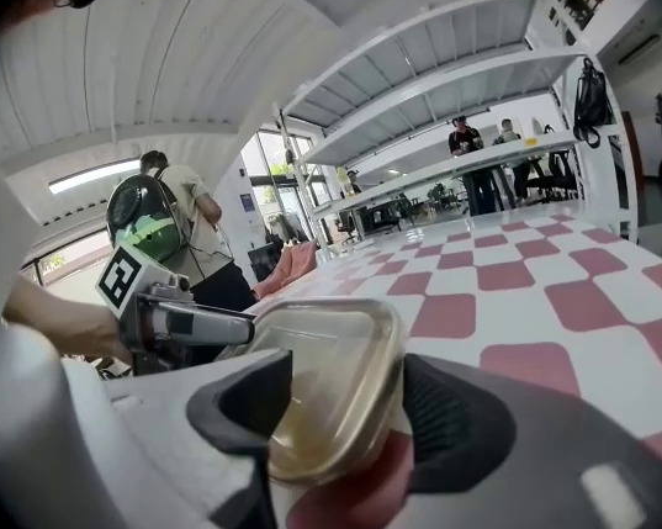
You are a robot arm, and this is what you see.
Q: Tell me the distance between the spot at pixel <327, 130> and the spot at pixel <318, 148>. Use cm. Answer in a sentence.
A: From the spot at pixel <327, 130> to the spot at pixel <318, 148> it is 78.6 cm.
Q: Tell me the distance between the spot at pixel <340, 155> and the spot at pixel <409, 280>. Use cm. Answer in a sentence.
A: From the spot at pixel <340, 155> to the spot at pixel <409, 280> it is 150.6 cm.
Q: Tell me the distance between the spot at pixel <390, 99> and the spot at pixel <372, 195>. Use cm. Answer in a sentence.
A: From the spot at pixel <390, 99> to the spot at pixel <372, 195> it is 56.5 cm.
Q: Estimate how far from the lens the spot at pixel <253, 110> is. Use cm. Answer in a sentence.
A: Measured from the camera, the spot at pixel <253, 110> is 202.8 cm away.
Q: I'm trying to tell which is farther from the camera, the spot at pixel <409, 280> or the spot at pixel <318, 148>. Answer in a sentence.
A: From the camera's viewpoint, the farther of the spot at pixel <409, 280> and the spot at pixel <318, 148> is the spot at pixel <318, 148>.
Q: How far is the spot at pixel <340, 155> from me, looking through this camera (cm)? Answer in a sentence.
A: The spot at pixel <340, 155> has a depth from the camera of 146.5 cm.
